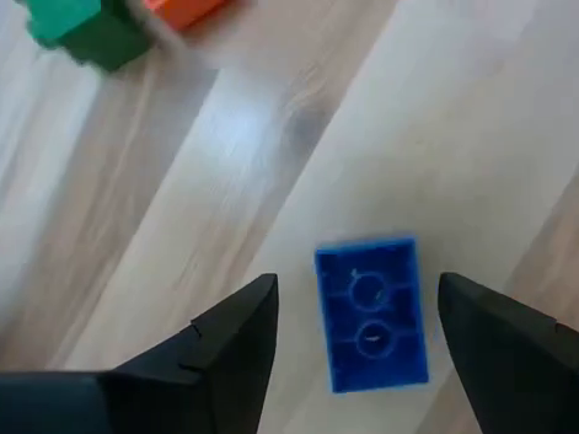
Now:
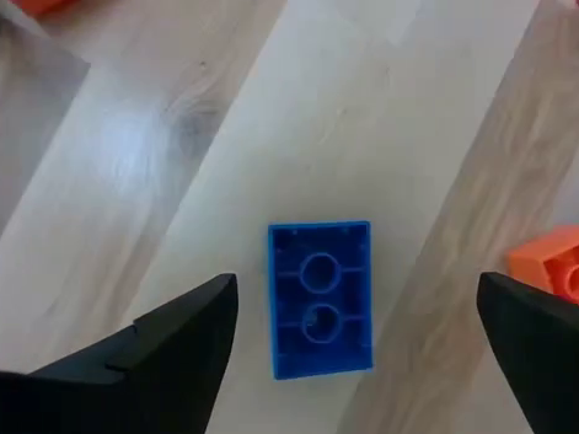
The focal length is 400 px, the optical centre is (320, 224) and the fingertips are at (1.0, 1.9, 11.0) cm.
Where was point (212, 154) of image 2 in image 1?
[316, 155]
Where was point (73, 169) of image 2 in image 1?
[200, 164]
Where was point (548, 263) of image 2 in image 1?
out of view
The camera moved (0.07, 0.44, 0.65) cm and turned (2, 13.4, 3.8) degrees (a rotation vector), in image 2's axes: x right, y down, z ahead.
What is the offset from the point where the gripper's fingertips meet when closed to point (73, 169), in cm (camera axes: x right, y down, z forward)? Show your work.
Match in image 1: (200, 164)
Lens distortion: small
Corrected for the turn = (200, 164) rotated by (-2, -13.4, -3.8) degrees = (85, 185)
Parallax in y = 185 - 169 = 16 px
Pixels from centre = 185 - 224 = -39 px
Depth = (focal length · move down - pixels from centre · move ahead) / parallax = (400 · 0.44 - (-39) · 0.65) / 16 = (176 - (-25.35)) / 16 = 201.35 / 16 = 12.6 cm
Right of the camera = (x - centre x) · depth / focal length = (73 - 320) · 12.6 / 400 = -7.8 cm
Down from the camera = (y - centre y) · depth / focal length = (169 - 224) · 12.6 / 400 = -1.7 cm
Offset = (right, down, depth) - fingertips = (-7.8, -1.7, 12.6) - (1.0, 1.9, 11.0) = (-8.8, -3.6, 1.6) cm
Between the fingers? no
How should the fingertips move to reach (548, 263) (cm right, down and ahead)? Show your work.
Match in image 1: out of view, so can't triangulate
Depth by eye ≈ 15.5 cm
Right of the camera = (x - centre x) · depth / focal length = (548 - 320) · 15.5 / 400 = 8.8 cm
Down from the camera = (y - centre y) · depth / focal length = (263 - 224) · 15.5 / 400 = 1.5 cm
Offset = (right, down, depth) - fingertips = (8.8, 1.5, 15.5) - (1.0, 1.9, 11.0) = (7.8, -0.4, 4.5) cm
Between the fingers? no
